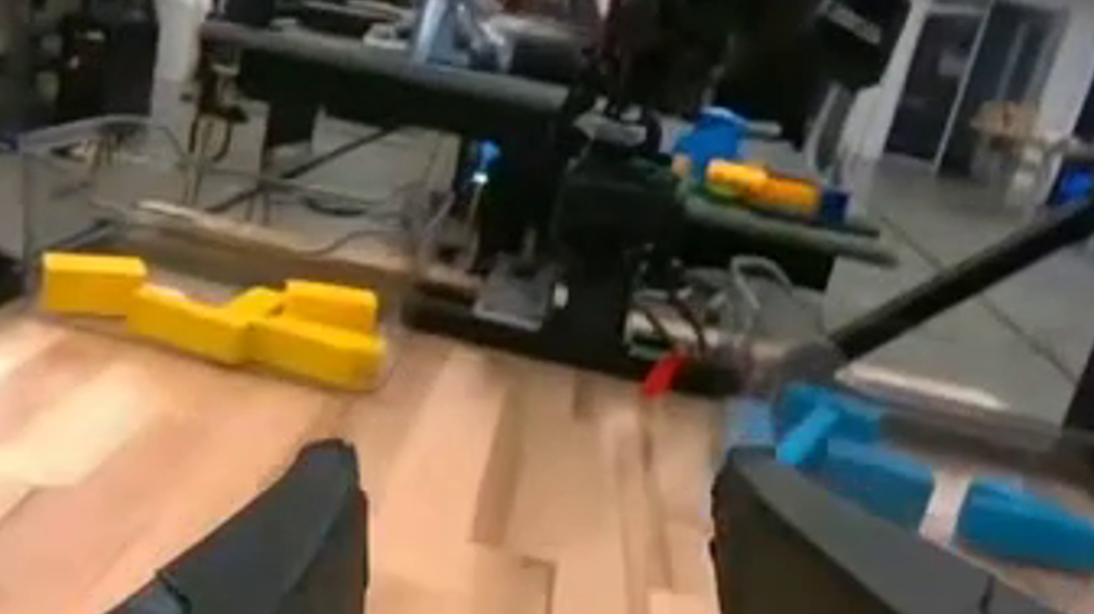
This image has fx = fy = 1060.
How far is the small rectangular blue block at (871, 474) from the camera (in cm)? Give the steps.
Actual size ≈ 6.2 cm
Opposite edges: (825, 451), (926, 502)
Size in the image = √((926 - 825)² + (502 - 451)²) = 113 px
Distance from the camera = focal length · actual size / size in the image = 1060 · 6.2 / 113 = 58.2 cm
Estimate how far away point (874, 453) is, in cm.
62.2
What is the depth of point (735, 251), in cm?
111.6
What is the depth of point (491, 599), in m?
0.452
